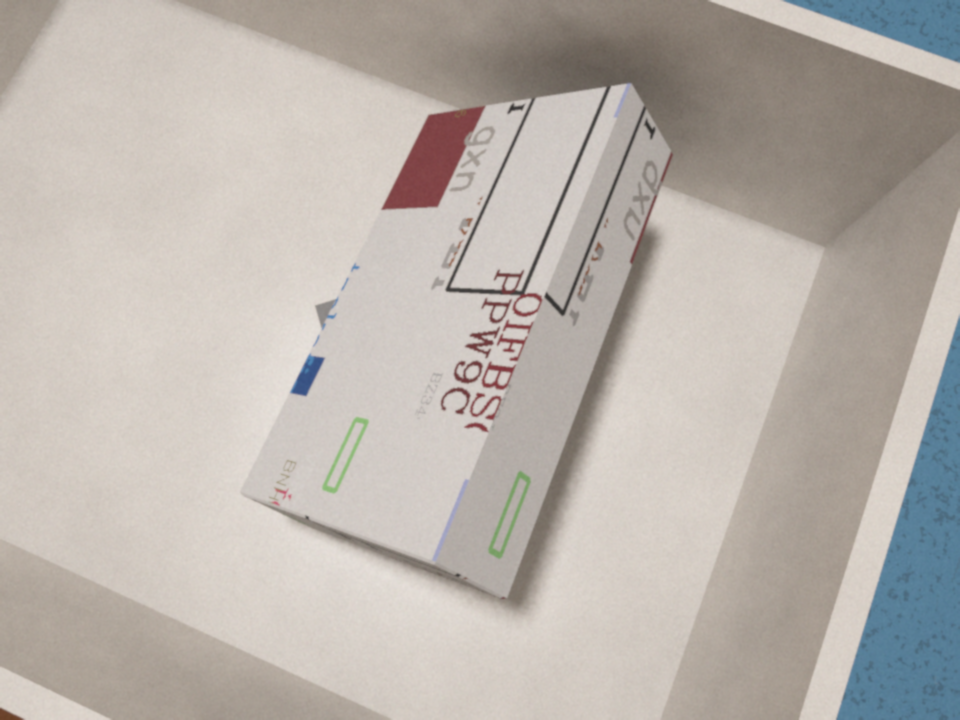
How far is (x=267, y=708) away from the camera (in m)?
0.254

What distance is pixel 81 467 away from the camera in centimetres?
32.6

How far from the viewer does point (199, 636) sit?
0.993 feet

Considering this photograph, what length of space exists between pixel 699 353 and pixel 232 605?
0.699 feet

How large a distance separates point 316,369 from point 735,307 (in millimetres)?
176

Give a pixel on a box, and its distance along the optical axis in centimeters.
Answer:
[468,334], 24.4 centimeters

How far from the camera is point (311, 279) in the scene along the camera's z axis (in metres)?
0.342

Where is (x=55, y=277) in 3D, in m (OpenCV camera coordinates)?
(-0.182, -0.035, 0.344)

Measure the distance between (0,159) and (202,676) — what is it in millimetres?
247

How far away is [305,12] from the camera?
13.22 inches

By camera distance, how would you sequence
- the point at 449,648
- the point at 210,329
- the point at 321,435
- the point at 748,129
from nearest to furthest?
the point at 321,435, the point at 748,129, the point at 449,648, the point at 210,329

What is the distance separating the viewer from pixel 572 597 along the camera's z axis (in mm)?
313

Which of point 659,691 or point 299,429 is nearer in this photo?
point 299,429

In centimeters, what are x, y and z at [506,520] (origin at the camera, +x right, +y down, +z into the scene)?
(0.8, 4.6, 23.0)

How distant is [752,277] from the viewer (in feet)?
1.118

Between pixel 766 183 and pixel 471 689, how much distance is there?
22.7 centimetres

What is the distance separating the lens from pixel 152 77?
0.364 meters

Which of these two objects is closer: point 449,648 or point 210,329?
point 449,648
